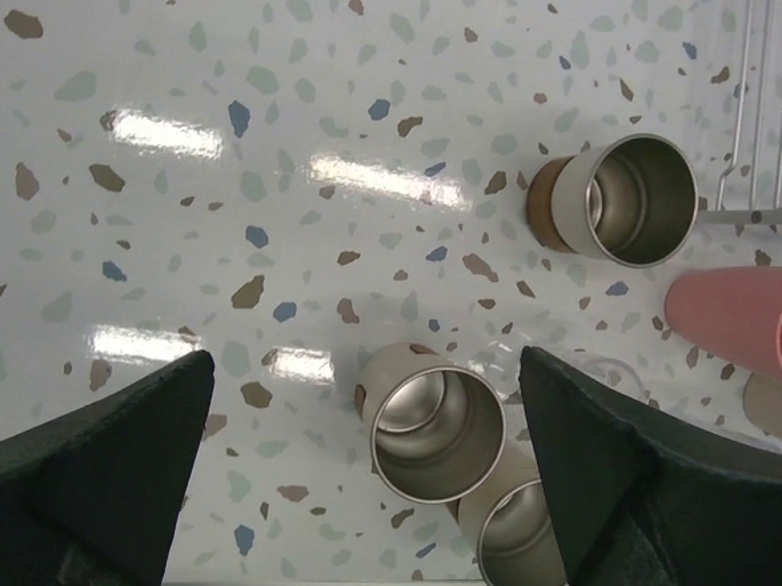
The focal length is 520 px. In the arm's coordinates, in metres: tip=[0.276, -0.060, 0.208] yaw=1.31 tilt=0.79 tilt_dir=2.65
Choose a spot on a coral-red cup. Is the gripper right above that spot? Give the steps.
Coral-red cup: pixel (744, 313)
Where the gripper would land: (311, 285)
Gap right in the image ≈ 0.267 m
Gap up in the image ≈ -0.016 m
Image right, in the arm's axes = (cos(yaw), sin(yaw)) = (cos(1.31), sin(1.31)) = (0.258, 0.966)
Image up, in the arm's axes = (-sin(yaw), cos(yaw)) = (-0.966, 0.258)
Move = gap right · image right + gap up · image up = 0.267 · (0.258, 0.966) + (-0.016) · (-0.966, 0.258) = (0.084, 0.254) m
Target = tip + move = (0.276, -0.060) + (0.084, 0.254) = (0.360, 0.194) m
Distance to move = √(0.084² + 0.254²) = 0.268 m
Lined up (within 0.02 m)? 0.268 ≥ 0.02, so no
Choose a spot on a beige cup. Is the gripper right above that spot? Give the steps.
Beige cup: pixel (501, 540)
Where the gripper would land: (311, 285)
Gap right in the image ≈ 0.126 m
Gap up in the image ≈ -0.176 m
Image right, in the arm's axes = (cos(yaw), sin(yaw)) = (cos(1.31), sin(1.31)) = (0.258, 0.966)
Image up, in the arm's axes = (-sin(yaw), cos(yaw)) = (-0.966, 0.258)
Move = gap right · image right + gap up · image up = 0.126 · (0.258, 0.966) + (-0.176) · (-0.966, 0.258) = (0.203, 0.076) m
Target = tip + move = (0.276, -0.060) + (0.203, 0.076) = (0.479, 0.016) m
Distance to move = √(0.203² + 0.076²) = 0.217 m
Lined up (within 0.02 m)? 0.217 ≥ 0.02, so no
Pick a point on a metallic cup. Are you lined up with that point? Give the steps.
Metallic cup: pixel (433, 416)
Where the gripper would land: (311, 285)
Gap right in the image ≈ 0.082 m
Gap up in the image ≈ -0.091 m
Image right, in the arm's axes = (cos(yaw), sin(yaw)) = (cos(1.31), sin(1.31)) = (0.258, 0.966)
Image up, in the arm's axes = (-sin(yaw), cos(yaw)) = (-0.966, 0.258)
Move = gap right · image right + gap up · image up = 0.082 · (0.258, 0.966) + (-0.091) · (-0.966, 0.258) = (0.109, 0.056) m
Target = tip + move = (0.276, -0.060) + (0.109, 0.056) = (0.385, -0.004) m
Distance to move = √(0.109² + 0.056²) = 0.123 m
Lined up (within 0.02 m)? 0.123 ≥ 0.02, so no
